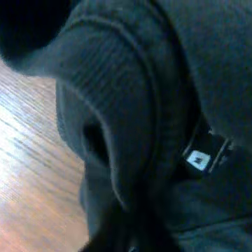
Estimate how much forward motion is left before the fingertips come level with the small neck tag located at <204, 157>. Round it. Roughly 4 cm ahead of the tips.
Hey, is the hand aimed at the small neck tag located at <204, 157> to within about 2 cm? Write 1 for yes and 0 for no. 0
